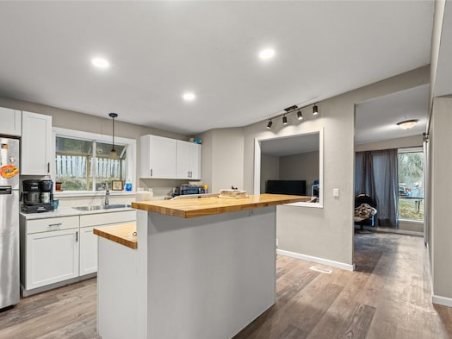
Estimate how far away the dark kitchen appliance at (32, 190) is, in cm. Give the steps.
Edge pixels: (31, 179), (31, 204)
Physical span ≈ 31.0 cm
Apparent span = 204 - 179 = 25 px
Focal length ≈ 230 px
Distance from the camera = focal length · physical span / apparent span = 230 · 31.0 / 25 = 285.2 cm
